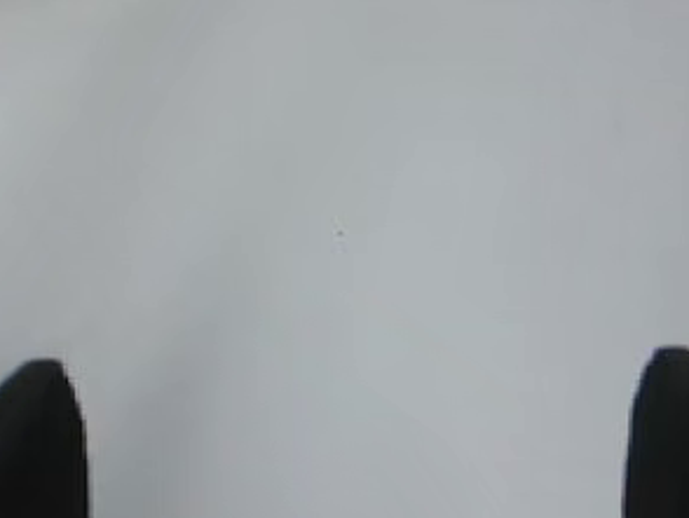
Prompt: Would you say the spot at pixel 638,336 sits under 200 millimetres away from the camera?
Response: No

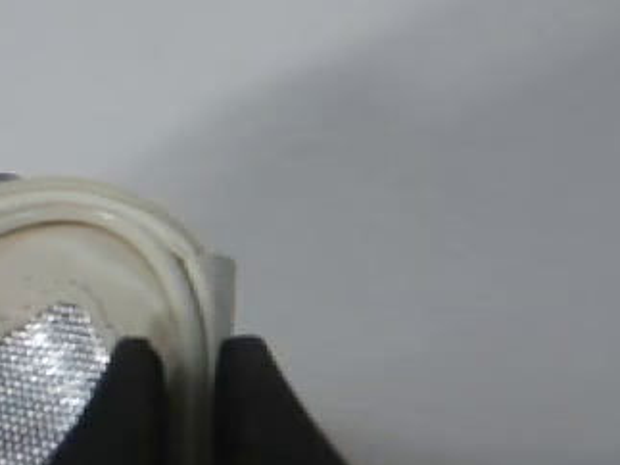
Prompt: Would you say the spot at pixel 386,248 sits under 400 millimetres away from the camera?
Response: Yes

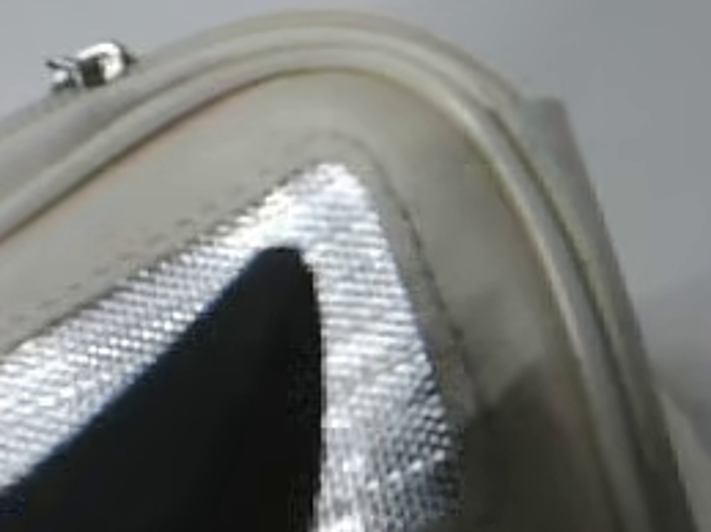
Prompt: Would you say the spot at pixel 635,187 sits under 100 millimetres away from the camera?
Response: No

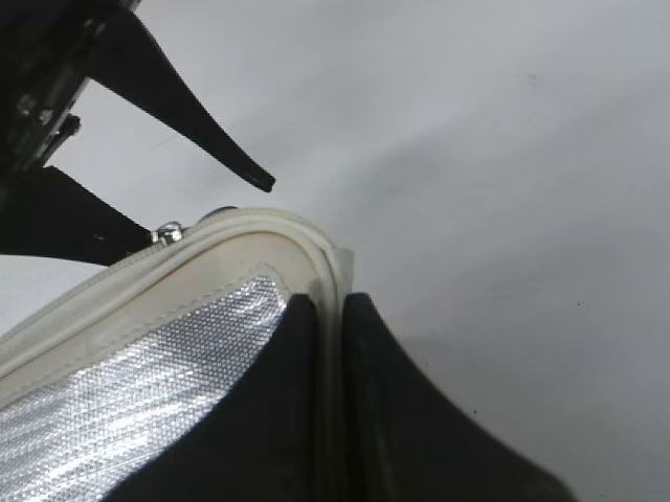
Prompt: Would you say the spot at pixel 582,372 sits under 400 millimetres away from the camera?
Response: Yes

